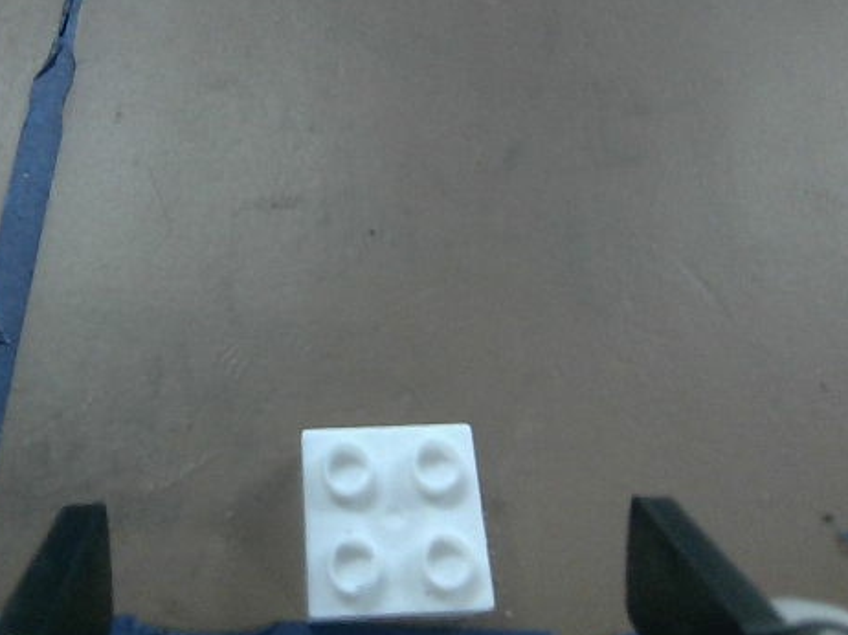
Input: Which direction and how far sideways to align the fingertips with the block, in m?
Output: 0.005 meters to the right
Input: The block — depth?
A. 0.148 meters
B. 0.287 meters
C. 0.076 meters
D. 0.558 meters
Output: A
